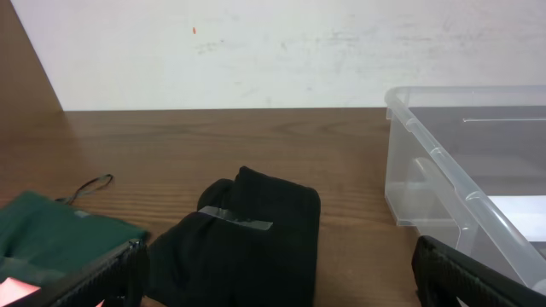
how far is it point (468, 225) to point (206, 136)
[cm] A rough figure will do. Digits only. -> 44
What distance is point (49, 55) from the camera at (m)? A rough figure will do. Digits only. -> 0.60
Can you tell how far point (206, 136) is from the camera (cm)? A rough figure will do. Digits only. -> 52
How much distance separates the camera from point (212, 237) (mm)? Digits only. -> 250
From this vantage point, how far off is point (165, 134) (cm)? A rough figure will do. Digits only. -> 54
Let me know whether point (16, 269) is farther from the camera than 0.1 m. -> yep
